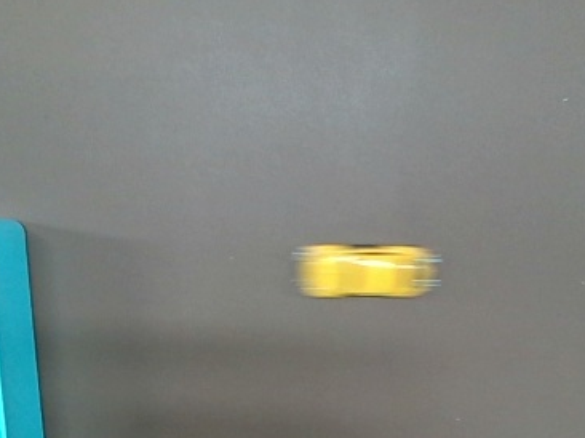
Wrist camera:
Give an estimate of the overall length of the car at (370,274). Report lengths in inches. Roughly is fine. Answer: I'd say 5 inches.
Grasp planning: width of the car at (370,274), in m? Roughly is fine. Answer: It measures about 0.05 meters.
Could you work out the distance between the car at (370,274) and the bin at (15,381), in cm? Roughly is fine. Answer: Somewhere around 32 centimeters.
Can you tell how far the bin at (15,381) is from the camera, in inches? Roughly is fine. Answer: Estimated at 20 inches.
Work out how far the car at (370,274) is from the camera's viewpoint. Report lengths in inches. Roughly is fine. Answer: I'd estimate 22 inches.
